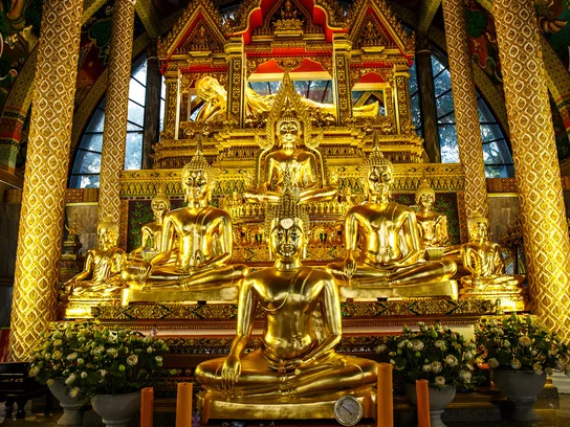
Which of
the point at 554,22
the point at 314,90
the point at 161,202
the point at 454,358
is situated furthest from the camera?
the point at 314,90

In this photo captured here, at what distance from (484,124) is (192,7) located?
6892 millimetres

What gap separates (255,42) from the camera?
903 centimetres

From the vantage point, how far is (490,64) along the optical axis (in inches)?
406

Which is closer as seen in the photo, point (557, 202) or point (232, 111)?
point (557, 202)

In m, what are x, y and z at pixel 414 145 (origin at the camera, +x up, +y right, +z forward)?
(1.13, 2.17, 8.17)

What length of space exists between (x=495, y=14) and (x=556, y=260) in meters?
2.78

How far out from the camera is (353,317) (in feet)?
11.7

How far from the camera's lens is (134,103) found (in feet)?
37.7

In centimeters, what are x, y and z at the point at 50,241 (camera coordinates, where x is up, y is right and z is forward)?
(-28, -232, 489)

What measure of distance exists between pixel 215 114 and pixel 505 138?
6.58 metres

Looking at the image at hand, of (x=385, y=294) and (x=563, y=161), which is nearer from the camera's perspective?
(x=385, y=294)

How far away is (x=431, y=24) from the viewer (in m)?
11.7

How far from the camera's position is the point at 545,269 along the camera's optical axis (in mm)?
4514

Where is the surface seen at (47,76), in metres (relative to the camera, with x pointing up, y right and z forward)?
(1.45, -2.51, 5.22)

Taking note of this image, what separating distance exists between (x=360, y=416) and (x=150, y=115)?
984 cm

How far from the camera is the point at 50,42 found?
17.5ft

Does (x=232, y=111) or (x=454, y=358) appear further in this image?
(x=232, y=111)

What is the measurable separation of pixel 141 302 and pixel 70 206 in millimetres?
5304

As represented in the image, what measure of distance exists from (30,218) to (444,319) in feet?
13.0

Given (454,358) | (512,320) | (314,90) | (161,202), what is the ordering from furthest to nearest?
(314,90)
(161,202)
(512,320)
(454,358)

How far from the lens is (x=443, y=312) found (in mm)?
3526

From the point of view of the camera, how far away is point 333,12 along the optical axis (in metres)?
8.71
